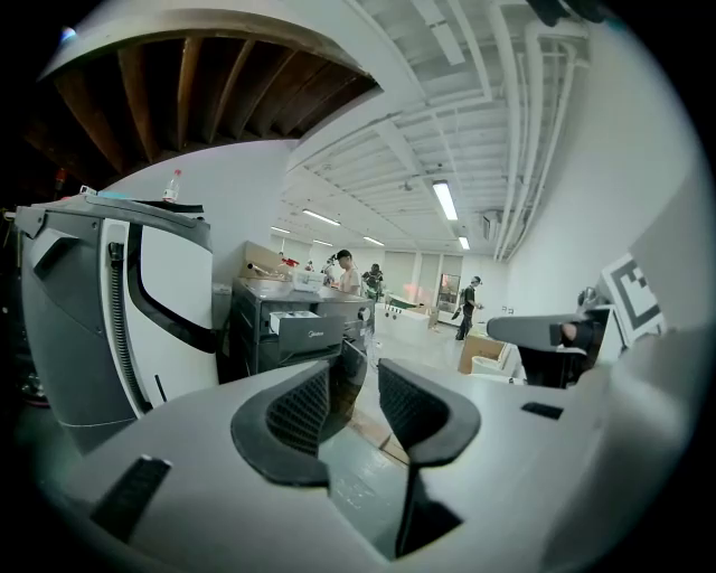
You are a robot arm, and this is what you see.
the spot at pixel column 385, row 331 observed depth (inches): 142.0
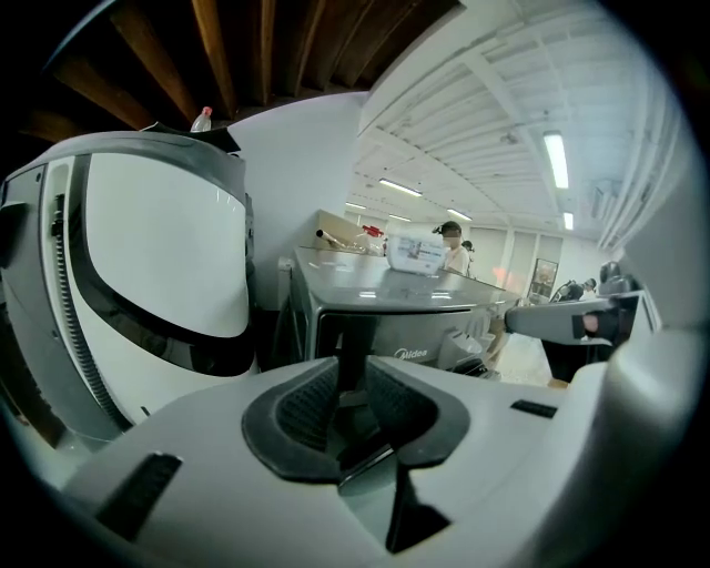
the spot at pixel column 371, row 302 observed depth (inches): 6.4
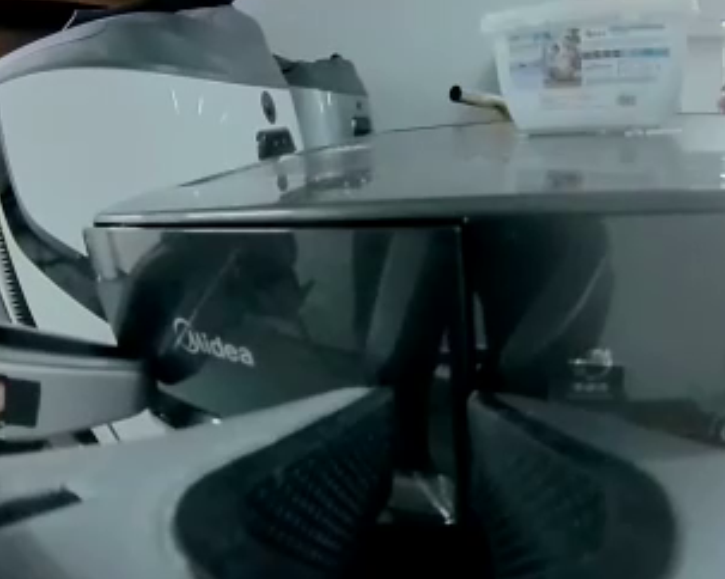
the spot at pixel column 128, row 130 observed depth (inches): 13.9
